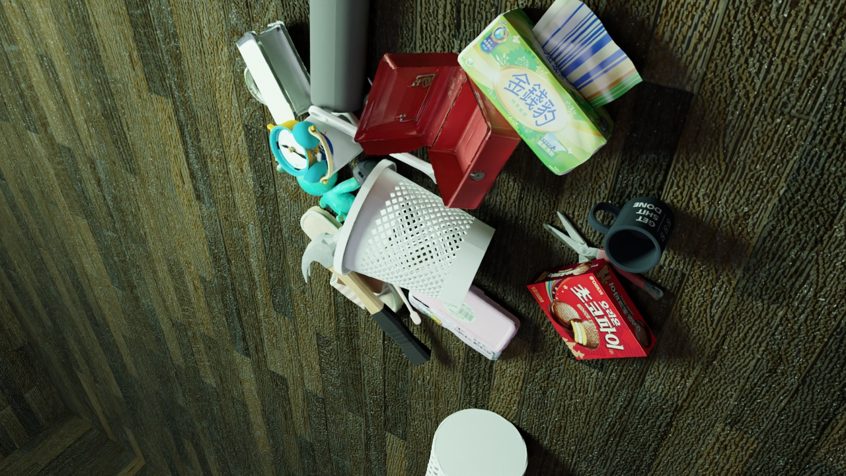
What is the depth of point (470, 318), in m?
1.04
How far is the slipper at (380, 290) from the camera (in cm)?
117.1
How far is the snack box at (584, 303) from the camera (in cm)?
91.9
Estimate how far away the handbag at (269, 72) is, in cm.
100.0
